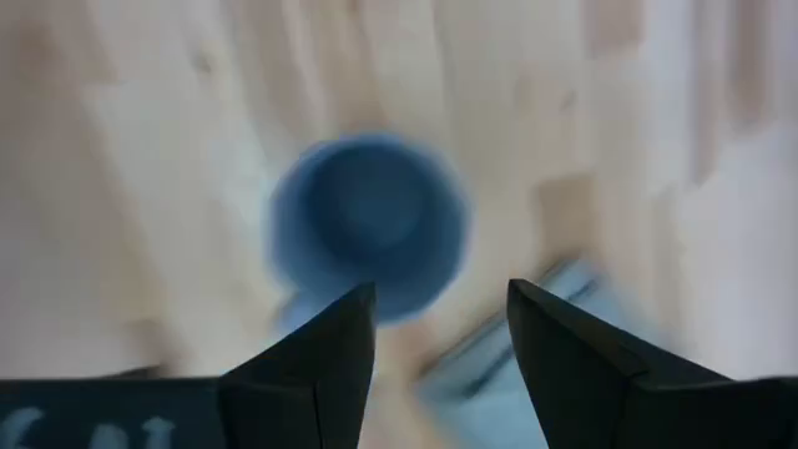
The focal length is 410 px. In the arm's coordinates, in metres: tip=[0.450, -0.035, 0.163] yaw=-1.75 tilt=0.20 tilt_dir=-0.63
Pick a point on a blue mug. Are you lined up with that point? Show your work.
Blue mug: pixel (369, 211)
Spot straight below the gripper: (399, 221)
Offset right in the picture ~ -0.019 m
Offset up in the picture ~ 0.007 m
Picture right, in the arm's axes = (cos(yaw), sin(yaw)) = (cos(-1.75), sin(-1.75)) = (-0.178, -0.984)
Picture up, in the arm's axes = (-sin(yaw), cos(yaw)) = (0.984, -0.178)
Move = offset right * picture right + offset up * picture up = -0.019 * (-0.178, -0.984) + 0.007 * (0.984, -0.178) = (0.010, 0.017) m
Target = tip + move = (0.450, -0.035) + (0.010, 0.017) = (0.460, -0.018) m
Length of the move = sqrt(0.010**2 + 0.017**2) = 0.01972 m
Lined up (within 0.02 m)? 0.01972 < 0.02, so yes
